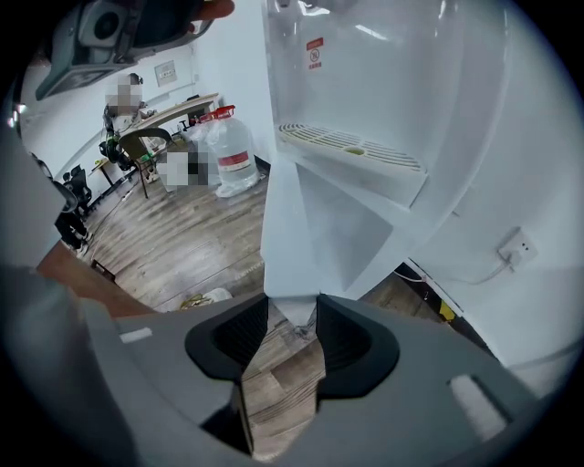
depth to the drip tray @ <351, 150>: 10.8cm
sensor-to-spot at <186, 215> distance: 75.0cm
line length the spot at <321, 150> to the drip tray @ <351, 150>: 2.8cm
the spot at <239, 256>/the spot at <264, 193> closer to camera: The spot at <239, 256>
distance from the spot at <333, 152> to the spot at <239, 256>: 53.0cm
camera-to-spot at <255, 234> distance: 61.3cm
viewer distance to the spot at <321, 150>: 12.0cm
